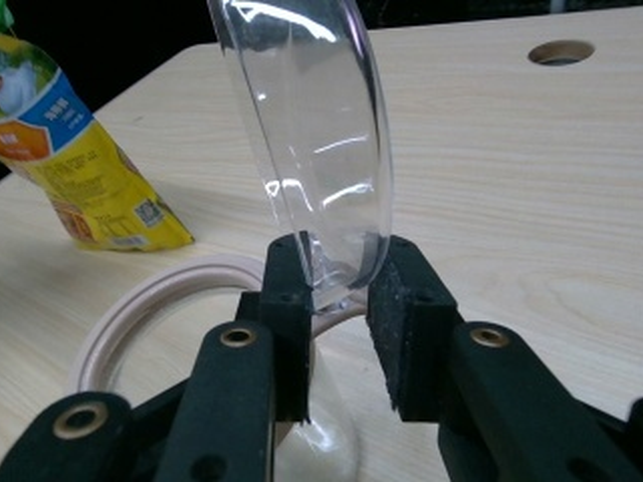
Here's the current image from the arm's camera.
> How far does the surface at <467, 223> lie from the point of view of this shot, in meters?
0.269
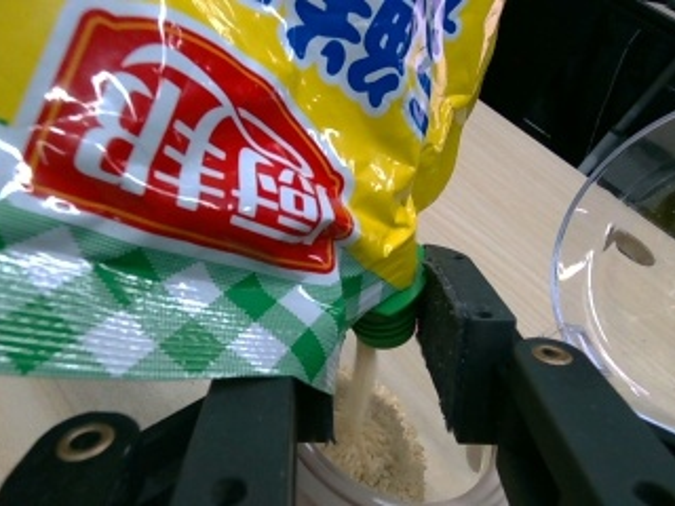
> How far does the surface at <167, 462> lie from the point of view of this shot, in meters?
0.064
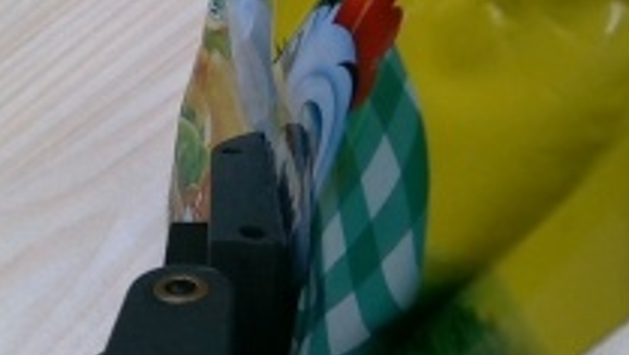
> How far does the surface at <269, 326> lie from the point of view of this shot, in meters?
0.083
